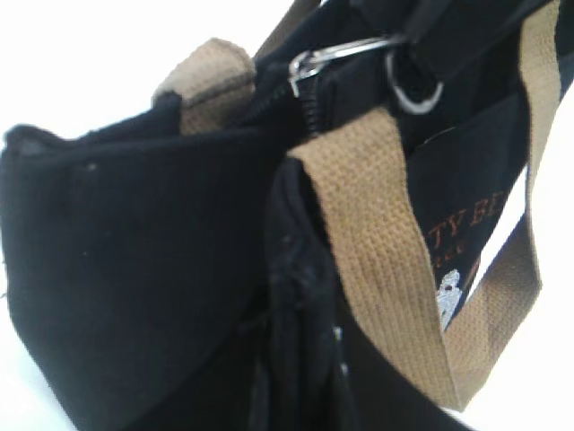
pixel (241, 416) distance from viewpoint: 6 cm
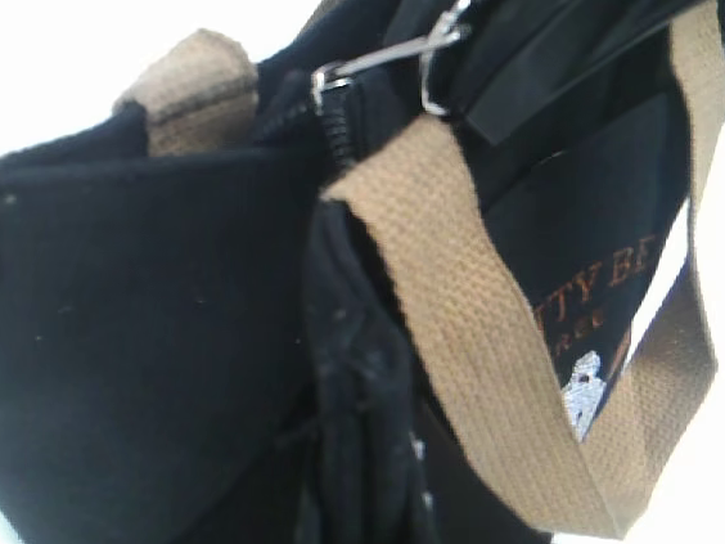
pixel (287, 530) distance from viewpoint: 7 cm
